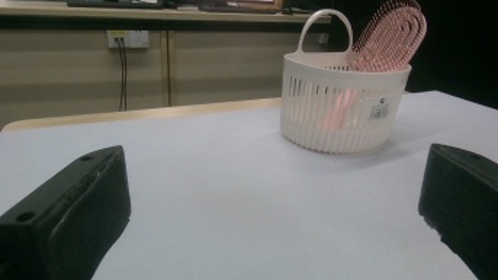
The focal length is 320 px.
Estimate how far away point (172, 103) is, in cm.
159.6
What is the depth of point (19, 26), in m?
1.171
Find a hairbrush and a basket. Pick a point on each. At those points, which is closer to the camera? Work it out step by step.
Hairbrush: at (391, 32), depth ~ 39.9 cm
Basket: at (341, 102), depth ~ 34.1 cm
Compare the depths: 34.1 < 39.9
Closer to the camera: basket
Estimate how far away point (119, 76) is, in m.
1.410
